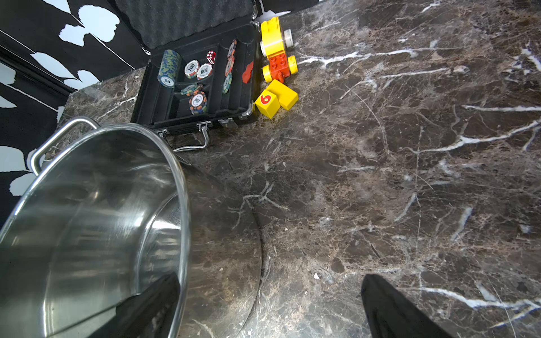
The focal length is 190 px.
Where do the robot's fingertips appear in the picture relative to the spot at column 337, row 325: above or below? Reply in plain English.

In the picture, the robot's fingertips are above the spot at column 337, row 325.

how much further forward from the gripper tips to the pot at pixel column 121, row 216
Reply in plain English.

The forward offset of the pot at pixel column 121, row 216 from the gripper's fingertips along the approach axis is 0.172 metres.

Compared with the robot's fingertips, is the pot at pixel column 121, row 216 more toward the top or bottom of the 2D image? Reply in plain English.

The pot at pixel column 121, row 216 is nearer the top of the 2D image than the robot's fingertips.

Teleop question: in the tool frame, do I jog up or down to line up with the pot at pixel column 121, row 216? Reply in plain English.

In the end effector's frame, the vertical direction toward the pot at pixel column 121, row 216 is down.

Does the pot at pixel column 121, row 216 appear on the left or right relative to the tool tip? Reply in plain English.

Horizontally, the pot at pixel column 121, row 216 is offset from the gripper to the left.

